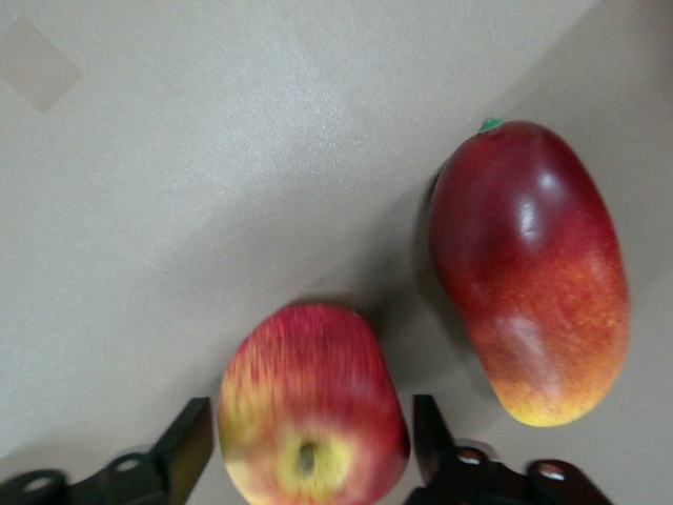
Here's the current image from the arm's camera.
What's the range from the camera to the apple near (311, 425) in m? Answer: 0.124 m
